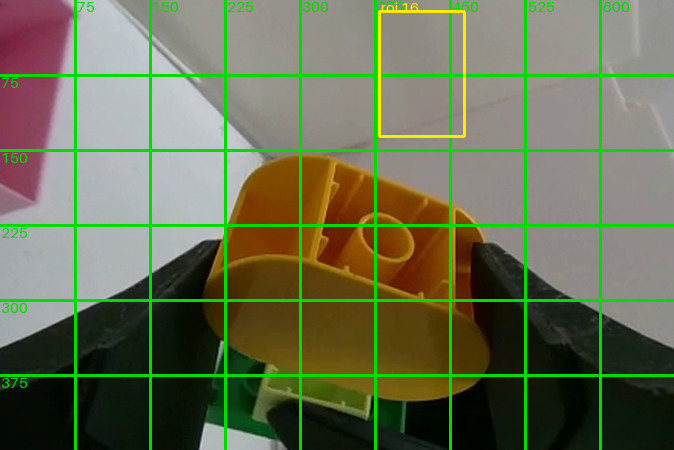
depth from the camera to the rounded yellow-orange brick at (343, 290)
4.5 inches

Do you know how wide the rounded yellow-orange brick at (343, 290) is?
2.2 inches

